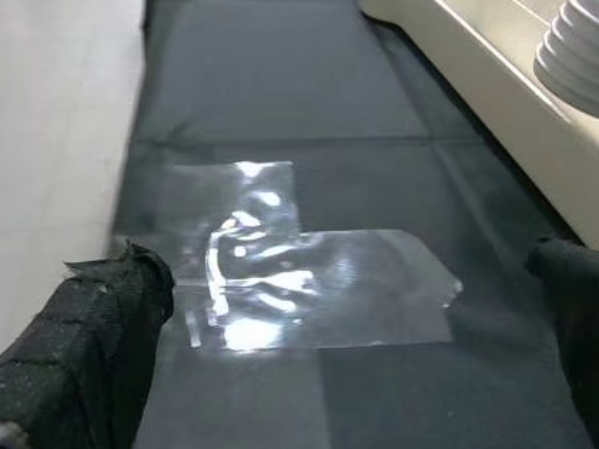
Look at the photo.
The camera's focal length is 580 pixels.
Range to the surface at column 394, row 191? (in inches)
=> 9.7
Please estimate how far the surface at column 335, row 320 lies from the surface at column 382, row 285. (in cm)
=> 2.4
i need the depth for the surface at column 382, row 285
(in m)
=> 0.202
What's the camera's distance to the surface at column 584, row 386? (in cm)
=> 8.6
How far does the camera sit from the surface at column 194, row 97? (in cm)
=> 30.4
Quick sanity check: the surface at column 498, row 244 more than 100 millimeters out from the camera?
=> Yes.
